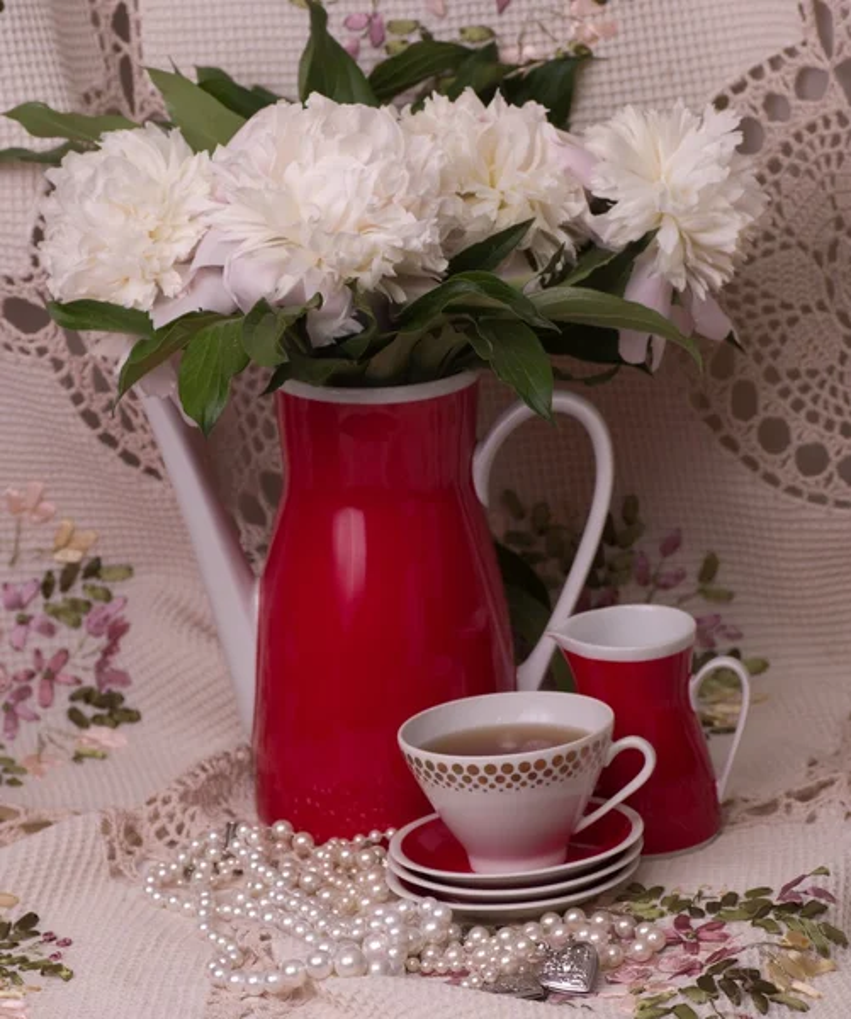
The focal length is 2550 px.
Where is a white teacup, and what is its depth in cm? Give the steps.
Location: (517, 785)
Endpoints: (418, 782), (653, 765)
Apparent span = sqrt((653 - 418)**2 + (782 - 765)**2) = 236 px
Actual span ~ 10.8 cm
Distance = focal length * actual span / apparent span = 2550 * 10.8 / 236 = 116.7 cm
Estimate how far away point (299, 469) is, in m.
1.268
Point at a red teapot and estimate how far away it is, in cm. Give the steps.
Location: (367, 586)
Endpoints: (306, 827), (422, 386)
Apparent span = sqrt((422 - 306)**2 + (827 - 386)**2) = 456 px
Actual span ~ 22.6 cm
Distance = focal length * actual span / apparent span = 2550 * 22.6 / 456 = 126.4 cm
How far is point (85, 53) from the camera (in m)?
1.480
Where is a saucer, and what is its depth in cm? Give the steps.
Location: (513, 894)
Endpoints: (398, 877), (639, 853)
Apparent span = sqrt((639 - 398)**2 + (877 - 853)**2) = 242 px
Actual span ~ 11.3 cm
Distance = focal length * actual span / apparent span = 2550 * 11.3 / 242 = 119.1 cm
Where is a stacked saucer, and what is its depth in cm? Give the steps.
Location: (513, 892)
Endpoints: (388, 878), (639, 861)
Apparent span = sqrt((639 - 388)**2 + (878 - 861)**2) = 252 px
Actual span ~ 11.8 cm
Distance = focal length * actual span / apparent span = 2550 * 11.8 / 252 = 119.4 cm
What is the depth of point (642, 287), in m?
1.247
